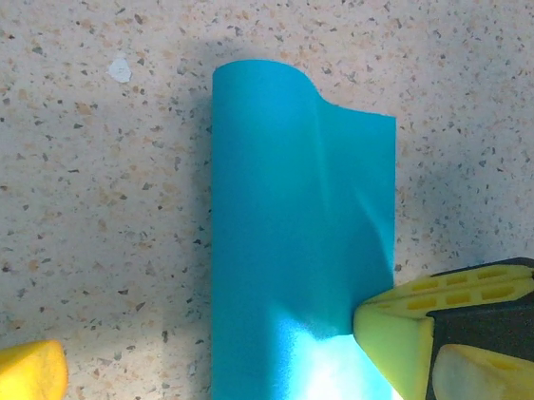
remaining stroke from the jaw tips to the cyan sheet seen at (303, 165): 5.7 centimeters
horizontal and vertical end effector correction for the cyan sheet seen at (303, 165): 1.9 centimeters right, 3.4 centimeters up
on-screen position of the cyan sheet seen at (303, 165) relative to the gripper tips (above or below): above
